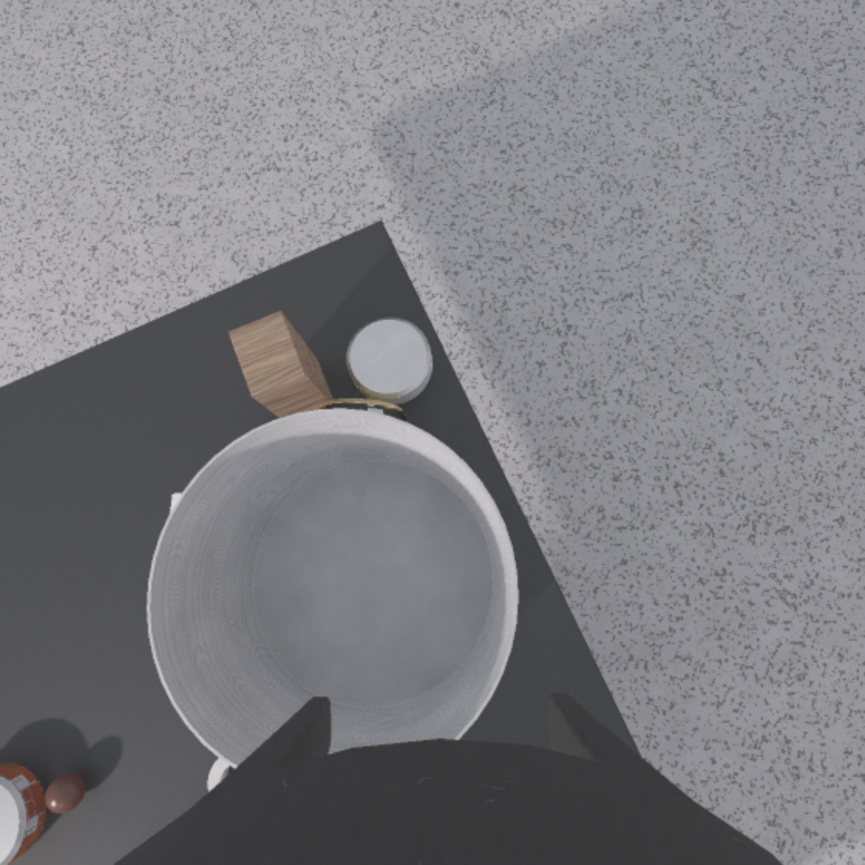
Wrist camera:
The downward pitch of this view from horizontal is 78°.
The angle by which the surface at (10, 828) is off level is 1°.
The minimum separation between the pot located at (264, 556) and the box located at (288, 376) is 50 mm.
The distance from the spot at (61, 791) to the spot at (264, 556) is 266 mm.
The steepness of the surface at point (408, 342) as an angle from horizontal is 0°.
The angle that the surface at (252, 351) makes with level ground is 0°.
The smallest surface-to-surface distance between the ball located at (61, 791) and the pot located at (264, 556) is 205 mm.
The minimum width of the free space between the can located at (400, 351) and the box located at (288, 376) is 27 mm.
